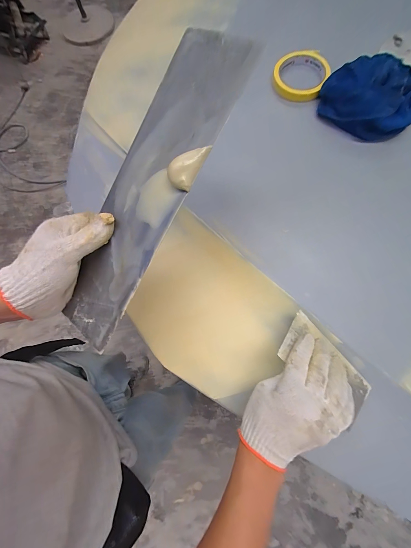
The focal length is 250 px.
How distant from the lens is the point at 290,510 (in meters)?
1.135

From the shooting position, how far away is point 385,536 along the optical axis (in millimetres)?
1063

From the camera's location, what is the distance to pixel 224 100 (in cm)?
23.5

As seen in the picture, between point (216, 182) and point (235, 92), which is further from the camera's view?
point (216, 182)

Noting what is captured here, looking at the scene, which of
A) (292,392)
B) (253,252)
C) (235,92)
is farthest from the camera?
(253,252)

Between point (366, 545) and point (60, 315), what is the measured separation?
176.9cm

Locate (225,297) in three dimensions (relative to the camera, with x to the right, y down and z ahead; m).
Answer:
(0.033, 0.038, 0.419)

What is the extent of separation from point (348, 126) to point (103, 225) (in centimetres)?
41.2

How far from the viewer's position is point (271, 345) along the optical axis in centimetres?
38.7

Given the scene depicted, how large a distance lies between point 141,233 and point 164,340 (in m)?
0.213

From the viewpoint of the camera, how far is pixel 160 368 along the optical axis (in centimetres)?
130.4

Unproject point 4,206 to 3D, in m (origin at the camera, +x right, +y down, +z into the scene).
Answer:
(-1.241, -0.414, 1.570)

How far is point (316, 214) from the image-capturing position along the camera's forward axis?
20.12 inches

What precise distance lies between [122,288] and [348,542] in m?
1.565

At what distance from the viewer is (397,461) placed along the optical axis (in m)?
0.417

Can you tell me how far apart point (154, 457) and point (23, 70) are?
2.554 meters

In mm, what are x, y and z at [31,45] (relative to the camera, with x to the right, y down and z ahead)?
(-1266, -1657, 1846)

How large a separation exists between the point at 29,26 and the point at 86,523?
2.760 metres

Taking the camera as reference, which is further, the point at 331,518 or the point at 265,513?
the point at 331,518

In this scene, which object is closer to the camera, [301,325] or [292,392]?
[292,392]

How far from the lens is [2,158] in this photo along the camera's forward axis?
5.374 ft

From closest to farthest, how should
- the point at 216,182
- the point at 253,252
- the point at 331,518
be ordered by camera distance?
1. the point at 216,182
2. the point at 253,252
3. the point at 331,518

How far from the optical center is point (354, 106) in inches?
15.10
